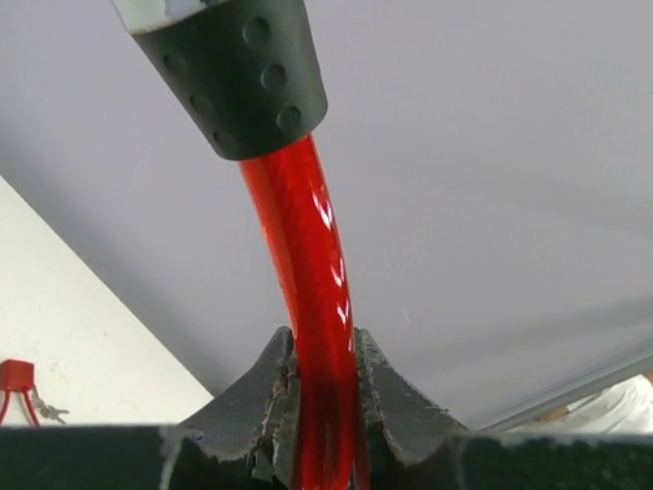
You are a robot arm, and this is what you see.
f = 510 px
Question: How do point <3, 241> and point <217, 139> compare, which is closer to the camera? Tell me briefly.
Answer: I'd say point <217, 139>.

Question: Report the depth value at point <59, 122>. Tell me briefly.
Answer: Its depth is about 0.731 m.

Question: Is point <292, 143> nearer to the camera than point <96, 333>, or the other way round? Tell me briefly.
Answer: Point <292, 143> sits closer.

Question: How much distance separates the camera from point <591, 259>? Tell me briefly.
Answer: Somewhere near 0.711 m.

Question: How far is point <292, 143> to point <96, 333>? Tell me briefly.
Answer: Around 0.720 m, point to point.

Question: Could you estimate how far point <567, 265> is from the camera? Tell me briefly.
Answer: I'd estimate 0.718 m.

